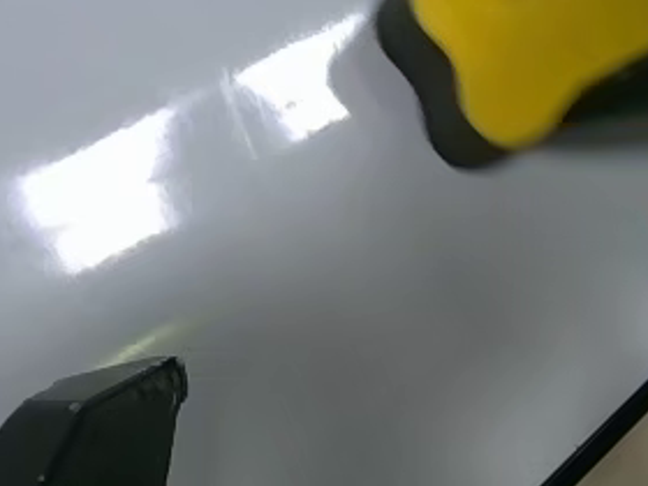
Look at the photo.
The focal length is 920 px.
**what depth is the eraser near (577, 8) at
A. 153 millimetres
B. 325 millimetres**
A

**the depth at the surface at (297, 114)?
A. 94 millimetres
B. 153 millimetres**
B

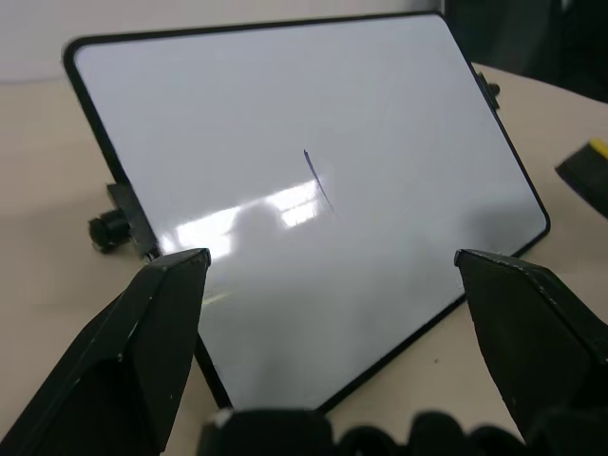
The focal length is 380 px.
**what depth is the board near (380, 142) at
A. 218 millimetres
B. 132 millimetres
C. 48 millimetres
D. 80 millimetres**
A

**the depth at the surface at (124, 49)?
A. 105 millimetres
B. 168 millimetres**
B

